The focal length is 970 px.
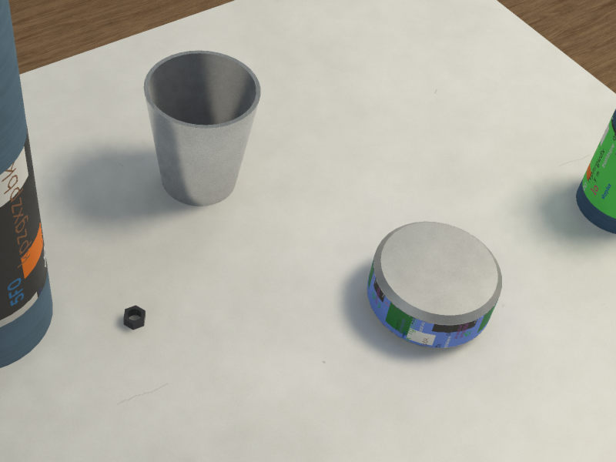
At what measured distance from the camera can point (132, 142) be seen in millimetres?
718

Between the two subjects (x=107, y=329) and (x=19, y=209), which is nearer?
(x=19, y=209)

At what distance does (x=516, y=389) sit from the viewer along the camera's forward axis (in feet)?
2.018

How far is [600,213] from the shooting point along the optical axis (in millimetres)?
707

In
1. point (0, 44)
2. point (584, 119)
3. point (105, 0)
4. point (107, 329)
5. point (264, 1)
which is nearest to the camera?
point (0, 44)

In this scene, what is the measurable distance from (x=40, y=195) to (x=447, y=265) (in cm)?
28.5

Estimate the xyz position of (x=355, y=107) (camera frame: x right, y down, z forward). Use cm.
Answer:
(3.8, -9.8, 77.2)

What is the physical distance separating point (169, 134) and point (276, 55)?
205 mm

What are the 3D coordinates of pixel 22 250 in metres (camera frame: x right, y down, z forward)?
(-0.156, 0.011, 0.529)

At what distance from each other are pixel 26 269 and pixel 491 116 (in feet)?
1.332

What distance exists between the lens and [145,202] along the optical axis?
0.682m

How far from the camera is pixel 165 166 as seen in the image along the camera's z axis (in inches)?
26.04

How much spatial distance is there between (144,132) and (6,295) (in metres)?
0.222

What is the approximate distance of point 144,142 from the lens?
720 millimetres

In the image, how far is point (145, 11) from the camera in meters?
1.951

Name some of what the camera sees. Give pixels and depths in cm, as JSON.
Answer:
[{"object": "nut", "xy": [132, 313], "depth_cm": 61.6}, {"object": "can", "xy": [433, 284], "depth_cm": 61.8}, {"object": "cup", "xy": [200, 99], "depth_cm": 68.5}]

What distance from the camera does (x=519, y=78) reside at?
0.819 meters

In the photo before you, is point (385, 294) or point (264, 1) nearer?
point (385, 294)
